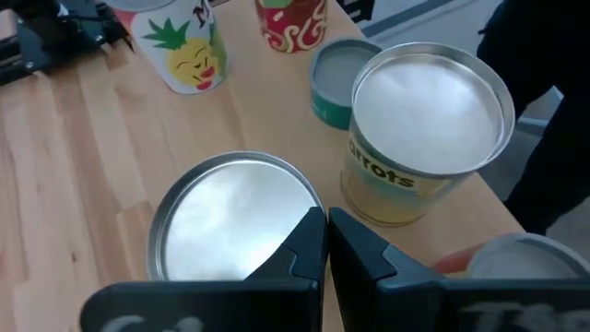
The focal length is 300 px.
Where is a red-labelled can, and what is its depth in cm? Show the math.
Position in the image: (291, 18)
Edges: (261, 26), (325, 26)
Size in the image = 325 − 261 = 64 px
Physical size ≈ 5.5 cm
Depth = focal length × physical size / size in the image = 300 × 5.5 / 64 = 25.8 cm
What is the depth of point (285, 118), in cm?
24.2
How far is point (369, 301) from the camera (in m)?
0.063
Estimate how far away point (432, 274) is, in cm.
6.1
